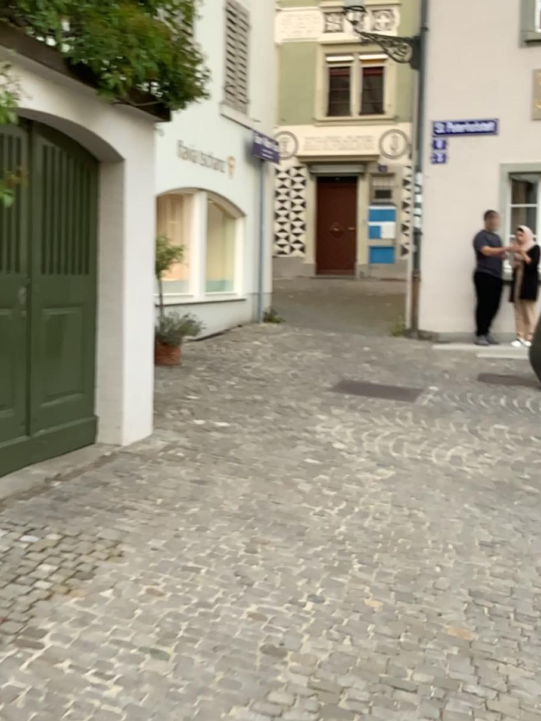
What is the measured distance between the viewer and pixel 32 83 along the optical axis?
15.4 feet

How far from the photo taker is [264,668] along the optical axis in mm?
3232

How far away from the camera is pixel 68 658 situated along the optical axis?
3.14 meters

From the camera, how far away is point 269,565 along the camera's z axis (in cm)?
417

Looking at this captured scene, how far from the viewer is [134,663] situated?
3.16 metres

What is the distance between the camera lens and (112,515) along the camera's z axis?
4.61 metres

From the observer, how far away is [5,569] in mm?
3807

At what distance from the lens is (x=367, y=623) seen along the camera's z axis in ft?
12.1

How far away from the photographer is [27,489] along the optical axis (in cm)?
488
